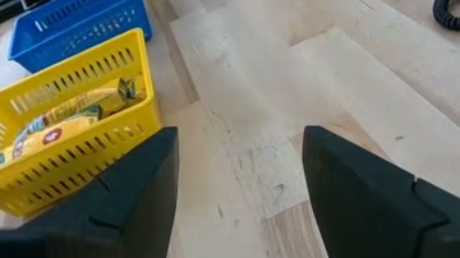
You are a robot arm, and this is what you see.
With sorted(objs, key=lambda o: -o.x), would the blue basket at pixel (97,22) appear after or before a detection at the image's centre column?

after

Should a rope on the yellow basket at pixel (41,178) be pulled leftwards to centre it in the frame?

no

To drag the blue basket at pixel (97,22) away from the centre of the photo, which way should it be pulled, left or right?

left

